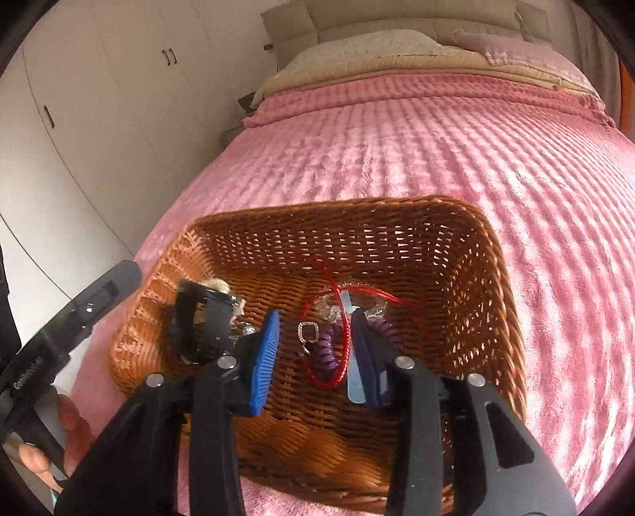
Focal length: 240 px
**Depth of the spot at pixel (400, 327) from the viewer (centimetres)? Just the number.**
16

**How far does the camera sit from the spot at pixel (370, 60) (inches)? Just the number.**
26

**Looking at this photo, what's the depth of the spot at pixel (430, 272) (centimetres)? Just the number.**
18

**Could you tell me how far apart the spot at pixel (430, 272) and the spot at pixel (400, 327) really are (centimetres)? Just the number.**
5

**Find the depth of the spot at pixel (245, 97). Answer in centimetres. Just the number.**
149

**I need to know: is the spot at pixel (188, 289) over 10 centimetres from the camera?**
yes

